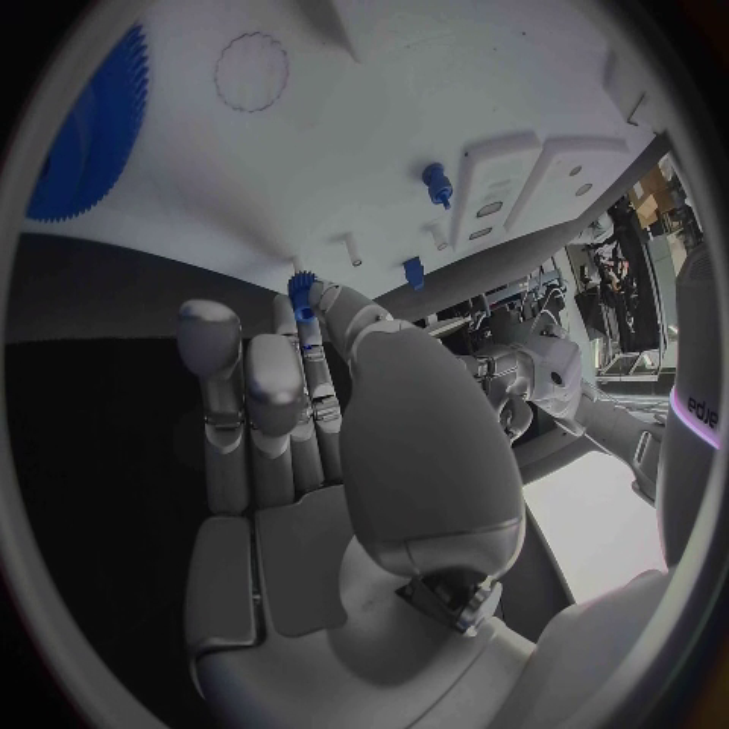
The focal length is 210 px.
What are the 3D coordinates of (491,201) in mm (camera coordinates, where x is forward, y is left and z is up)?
(116, -99, 98)

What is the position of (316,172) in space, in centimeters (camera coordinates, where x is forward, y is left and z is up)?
(7.7, 1.9, 7.0)

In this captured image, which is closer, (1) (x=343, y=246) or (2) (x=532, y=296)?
(1) (x=343, y=246)

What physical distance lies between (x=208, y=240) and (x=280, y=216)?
0.129ft

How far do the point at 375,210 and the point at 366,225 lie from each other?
0.52 inches

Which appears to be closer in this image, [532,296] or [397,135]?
[397,135]

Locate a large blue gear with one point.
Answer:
(90, 129)

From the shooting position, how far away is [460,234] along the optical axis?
0.16 metres

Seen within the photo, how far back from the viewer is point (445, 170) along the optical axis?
0.09 meters

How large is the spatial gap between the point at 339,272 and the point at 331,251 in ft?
0.12

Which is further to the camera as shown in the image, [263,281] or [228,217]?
[263,281]

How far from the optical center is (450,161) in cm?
8.8

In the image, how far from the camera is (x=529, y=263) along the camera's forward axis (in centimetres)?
36.1

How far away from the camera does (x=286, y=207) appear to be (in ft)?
0.29

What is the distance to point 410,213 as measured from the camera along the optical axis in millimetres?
127

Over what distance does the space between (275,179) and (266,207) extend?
15 mm

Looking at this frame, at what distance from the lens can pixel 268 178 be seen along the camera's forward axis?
6.9 cm

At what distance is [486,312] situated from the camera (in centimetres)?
115.8
